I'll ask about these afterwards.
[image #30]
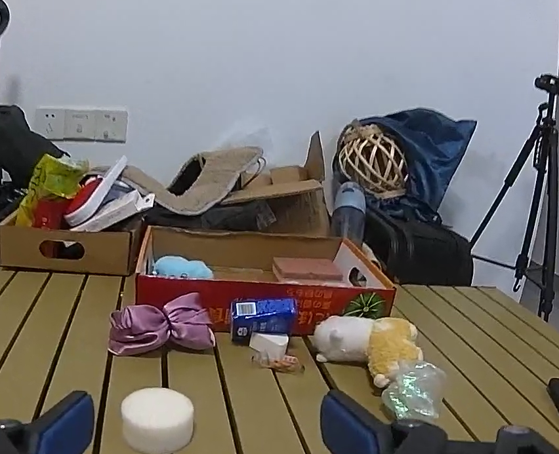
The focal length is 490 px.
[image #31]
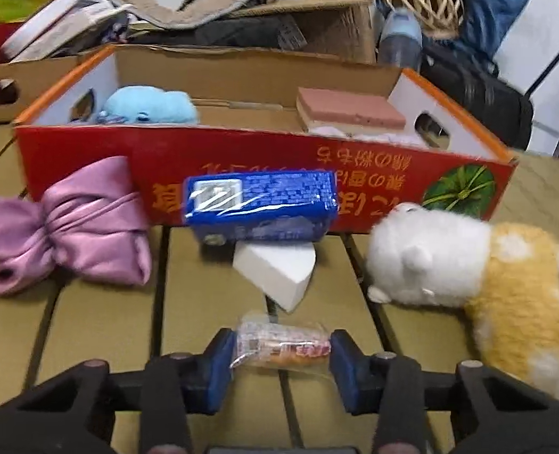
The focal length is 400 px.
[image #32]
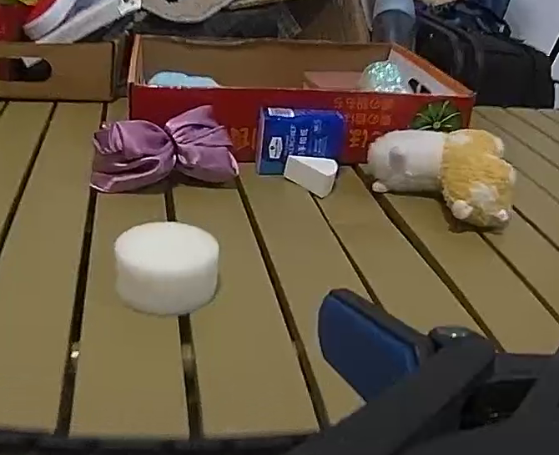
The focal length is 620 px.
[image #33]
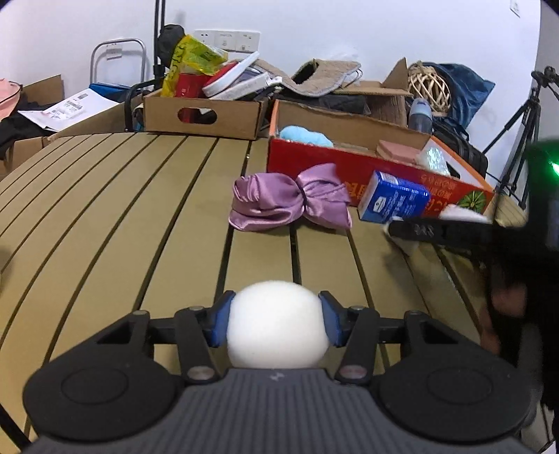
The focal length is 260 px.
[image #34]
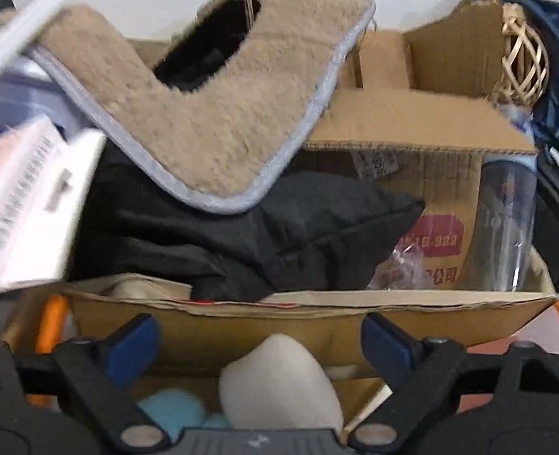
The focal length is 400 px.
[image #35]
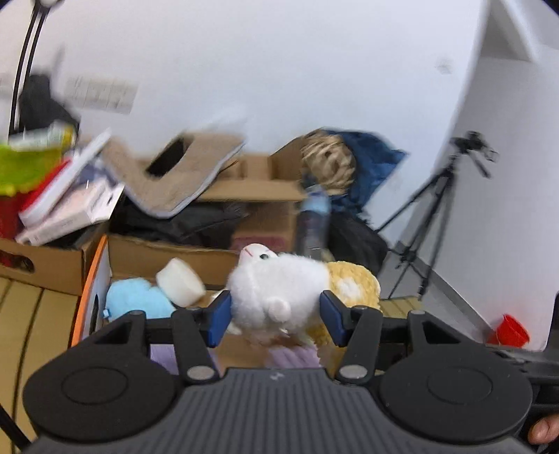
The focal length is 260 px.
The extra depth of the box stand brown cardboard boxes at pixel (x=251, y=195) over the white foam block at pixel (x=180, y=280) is 0.167 metres.
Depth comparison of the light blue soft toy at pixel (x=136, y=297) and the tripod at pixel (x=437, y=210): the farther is the tripod.
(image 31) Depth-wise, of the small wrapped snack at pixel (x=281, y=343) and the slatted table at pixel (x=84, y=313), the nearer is the small wrapped snack.
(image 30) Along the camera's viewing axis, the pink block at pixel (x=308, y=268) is 0.770 metres out.
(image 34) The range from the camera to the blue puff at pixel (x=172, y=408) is 0.168 metres.
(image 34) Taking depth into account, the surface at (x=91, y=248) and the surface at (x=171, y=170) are 0.081 metres apart.
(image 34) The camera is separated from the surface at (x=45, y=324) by 0.139 metres.
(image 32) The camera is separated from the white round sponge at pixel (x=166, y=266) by 0.337 metres.
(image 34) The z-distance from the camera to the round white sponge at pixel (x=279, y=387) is 0.163 metres.
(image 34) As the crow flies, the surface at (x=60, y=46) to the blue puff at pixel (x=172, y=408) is 0.225 metres.
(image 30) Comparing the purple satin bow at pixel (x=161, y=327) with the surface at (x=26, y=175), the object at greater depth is the surface at (x=26, y=175).
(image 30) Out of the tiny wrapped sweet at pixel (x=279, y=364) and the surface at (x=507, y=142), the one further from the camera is the surface at (x=507, y=142).
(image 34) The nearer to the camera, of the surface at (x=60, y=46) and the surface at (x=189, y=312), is the surface at (x=189, y=312).
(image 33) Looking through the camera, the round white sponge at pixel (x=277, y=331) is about 0.105 metres away.
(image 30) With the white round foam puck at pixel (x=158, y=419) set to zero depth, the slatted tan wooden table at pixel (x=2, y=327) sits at 0.160 metres.
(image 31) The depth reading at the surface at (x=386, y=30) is 0.580 metres.
